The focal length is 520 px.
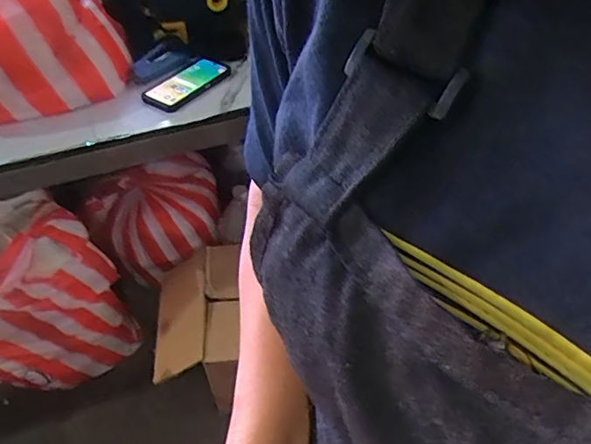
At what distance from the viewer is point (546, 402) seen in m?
0.124

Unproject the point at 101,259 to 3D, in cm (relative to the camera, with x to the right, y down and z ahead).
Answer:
(-42.0, 8.1, 112.5)

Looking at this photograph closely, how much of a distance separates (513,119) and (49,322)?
1.142 m

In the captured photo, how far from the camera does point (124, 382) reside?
51.11 inches

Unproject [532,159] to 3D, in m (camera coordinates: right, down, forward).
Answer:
(0.070, -0.018, 0.152)

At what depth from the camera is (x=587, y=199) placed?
0.469ft

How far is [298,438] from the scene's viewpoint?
0.322 m

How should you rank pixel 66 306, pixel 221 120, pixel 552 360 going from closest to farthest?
pixel 552 360
pixel 221 120
pixel 66 306

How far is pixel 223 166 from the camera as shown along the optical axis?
151.6cm

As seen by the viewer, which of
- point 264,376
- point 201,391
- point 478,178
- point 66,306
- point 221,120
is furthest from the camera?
point 201,391

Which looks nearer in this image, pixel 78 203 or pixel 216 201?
pixel 78 203

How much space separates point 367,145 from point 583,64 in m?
0.065

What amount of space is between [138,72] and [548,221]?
2.986ft

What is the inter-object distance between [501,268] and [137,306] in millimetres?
1252

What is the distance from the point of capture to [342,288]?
0.164 meters

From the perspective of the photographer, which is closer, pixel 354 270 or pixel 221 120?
pixel 354 270

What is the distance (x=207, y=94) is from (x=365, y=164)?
2.756ft

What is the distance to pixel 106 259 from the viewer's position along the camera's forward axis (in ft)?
3.742

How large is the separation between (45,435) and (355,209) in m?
1.315

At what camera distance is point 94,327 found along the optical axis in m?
1.198

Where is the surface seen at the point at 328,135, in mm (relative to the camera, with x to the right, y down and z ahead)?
(11, -30, 178)

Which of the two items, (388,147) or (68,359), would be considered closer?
(388,147)

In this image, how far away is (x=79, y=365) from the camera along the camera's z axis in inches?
48.65
